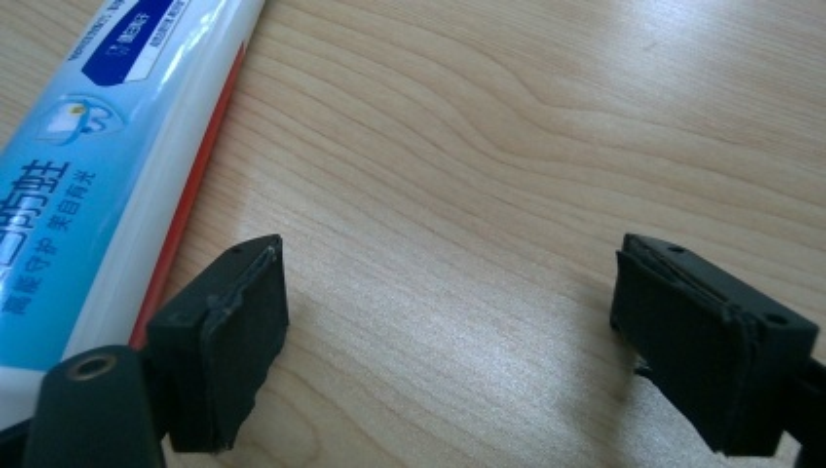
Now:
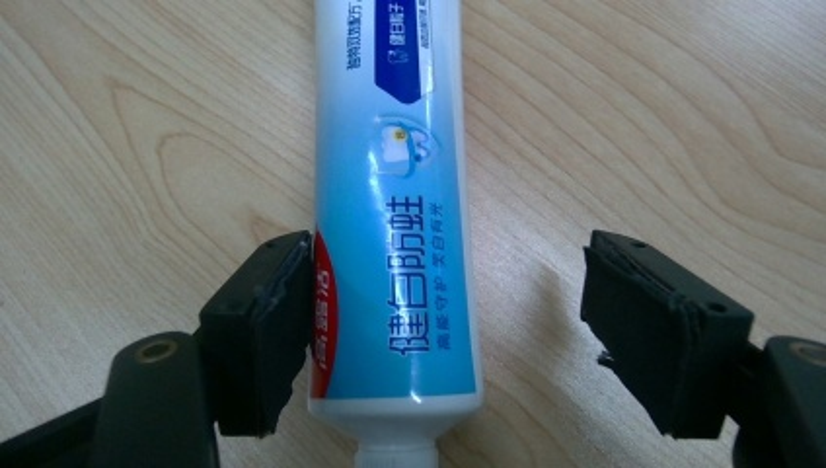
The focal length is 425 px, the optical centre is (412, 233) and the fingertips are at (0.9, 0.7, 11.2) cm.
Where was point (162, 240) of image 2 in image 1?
out of view
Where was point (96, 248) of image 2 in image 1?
out of view
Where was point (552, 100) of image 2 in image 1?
[331, 91]
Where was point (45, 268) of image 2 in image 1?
out of view
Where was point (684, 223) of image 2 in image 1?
[464, 171]
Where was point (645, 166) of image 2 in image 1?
[423, 130]
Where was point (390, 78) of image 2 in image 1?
[98, 66]
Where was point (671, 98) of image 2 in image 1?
[441, 74]
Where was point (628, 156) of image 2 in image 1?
[406, 125]
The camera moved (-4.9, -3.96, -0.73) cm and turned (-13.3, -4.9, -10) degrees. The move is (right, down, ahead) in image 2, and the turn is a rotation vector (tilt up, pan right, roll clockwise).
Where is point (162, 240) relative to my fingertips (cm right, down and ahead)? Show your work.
Match in image 1: out of view, so can't triangulate
Estimated depth ≈ 12.6 cm
Right of the camera = (x - centre x) * depth / focal length = (162 - 412) * 12.6 / 425 = -7.4 cm
Down from the camera = (y - centre y) * depth / focal length = (240 - 233) * 12.6 / 425 = 0.2 cm
Offset = (right, down, depth) - fingertips = (-7.4, 0.2, 12.6) - (0.9, 0.7, 11.2) = (-8.3, -0.5, 1.4) cm
Would the fingertips close on that exact spot? no
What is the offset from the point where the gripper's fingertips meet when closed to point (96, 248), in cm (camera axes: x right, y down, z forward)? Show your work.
Match in image 1: out of view, so can't triangulate
Estimated depth ≈ 12.6 cm
Right of the camera = (x - centre x) * depth / focal length = (96 - 412) * 12.6 / 425 = -9.4 cm
Down from the camera = (y - centre y) * depth / focal length = (248 - 233) * 12.6 / 425 = 0.4 cm
Offset = (right, down, depth) - fingertips = (-9.4, 0.4, 12.6) - (0.9, 0.7, 11.2) = (-10.3, -0.3, 1.4) cm
Would the fingertips close on that exact spot? no
